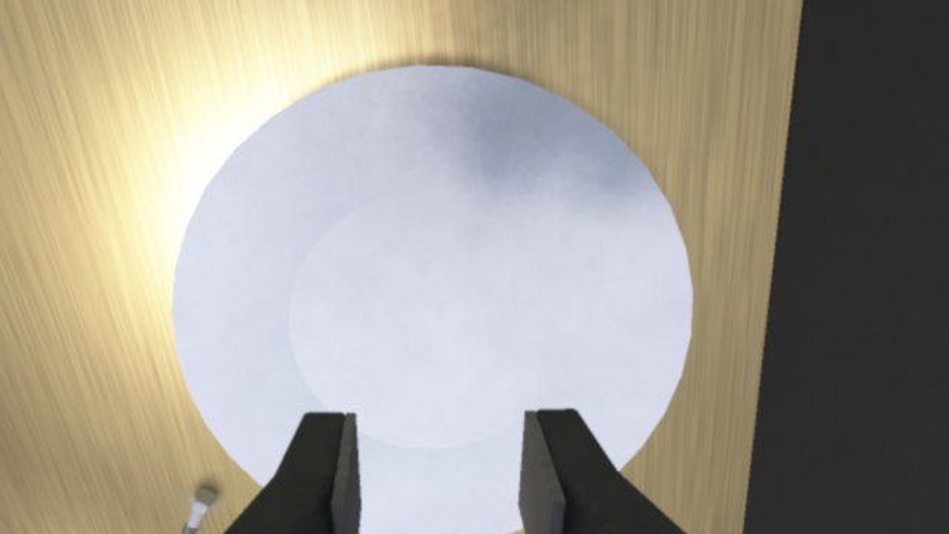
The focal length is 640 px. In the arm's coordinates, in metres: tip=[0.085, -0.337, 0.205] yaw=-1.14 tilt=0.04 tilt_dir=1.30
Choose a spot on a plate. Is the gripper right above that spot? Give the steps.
Plate: at (431, 290)
Where the gripper would land: (434, 252)
Error right in the picture ≈ -0.002 m
Error up in the picture ≈ -0.014 m
Picture right, in the arm's axes = (cos(yaw), sin(yaw)) = (cos(-1.14), sin(-1.14)) = (0.418, -0.909)
Picture up, in the arm's axes = (-sin(yaw), cos(yaw)) = (0.909, 0.418)
Move = error right × picture right + error up × picture up = -0.002 × (0.418, -0.909) + (-0.014) × (0.909, 0.418) = (-0.014, -0.004) m
Target = tip + move = (0.085, -0.337) + (-0.014, -0.004) = (0.071, -0.341) m
Distance to move = √((-0.014)² + (-0.004)²) = 0.015 m
Lined up (within 0.02 m)? 0.015 < 0.02, so yes
